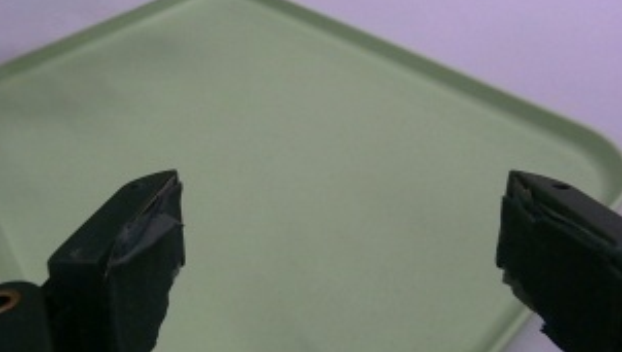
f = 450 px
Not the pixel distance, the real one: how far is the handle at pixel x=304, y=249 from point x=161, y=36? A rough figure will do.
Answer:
no handle in view
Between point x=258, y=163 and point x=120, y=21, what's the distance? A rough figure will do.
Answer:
0.22 meters
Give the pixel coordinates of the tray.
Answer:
x=279, y=151
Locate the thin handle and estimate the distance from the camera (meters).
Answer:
no thin handle in this image
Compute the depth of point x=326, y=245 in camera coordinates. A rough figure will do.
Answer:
0.22 meters
